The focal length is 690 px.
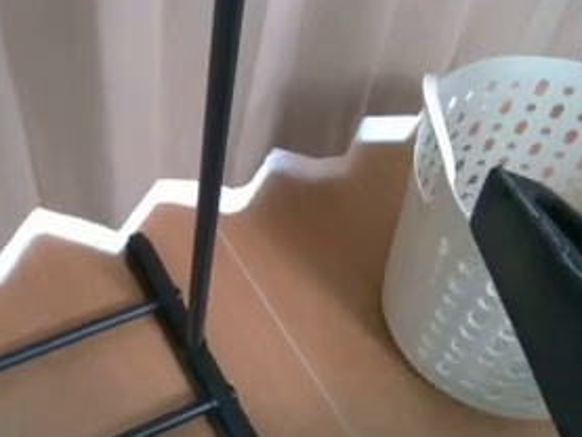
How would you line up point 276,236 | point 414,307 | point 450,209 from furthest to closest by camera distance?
point 276,236 → point 414,307 → point 450,209

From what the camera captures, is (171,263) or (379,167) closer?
(171,263)

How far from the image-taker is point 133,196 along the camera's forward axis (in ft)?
3.147

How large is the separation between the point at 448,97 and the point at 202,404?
1.550 ft

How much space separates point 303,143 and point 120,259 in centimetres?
34.3

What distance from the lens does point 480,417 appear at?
908 mm

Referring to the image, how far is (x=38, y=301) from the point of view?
0.887m

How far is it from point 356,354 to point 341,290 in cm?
10.2

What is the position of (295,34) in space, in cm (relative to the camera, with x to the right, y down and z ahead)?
(0.1, -24.7, 93.4)

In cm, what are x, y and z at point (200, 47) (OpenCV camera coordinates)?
(-11.5, -21.3, 84.8)

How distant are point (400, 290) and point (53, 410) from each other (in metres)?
0.454

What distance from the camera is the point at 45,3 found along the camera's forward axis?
2.258 ft

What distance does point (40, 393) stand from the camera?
31.71 inches

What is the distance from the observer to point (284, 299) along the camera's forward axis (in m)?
0.969

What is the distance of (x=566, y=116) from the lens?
0.952 m

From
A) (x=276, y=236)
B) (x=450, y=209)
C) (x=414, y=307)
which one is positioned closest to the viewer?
(x=450, y=209)

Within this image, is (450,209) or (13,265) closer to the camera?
(450,209)

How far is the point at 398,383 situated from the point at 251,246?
27.9 centimetres

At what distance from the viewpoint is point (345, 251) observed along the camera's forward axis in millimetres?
1051

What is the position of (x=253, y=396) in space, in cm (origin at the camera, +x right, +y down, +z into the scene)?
(-5.1, 22.2, 86.2)

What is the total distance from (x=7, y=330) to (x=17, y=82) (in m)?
0.323

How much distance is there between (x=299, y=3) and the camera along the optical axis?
0.895m

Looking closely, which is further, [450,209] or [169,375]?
[169,375]
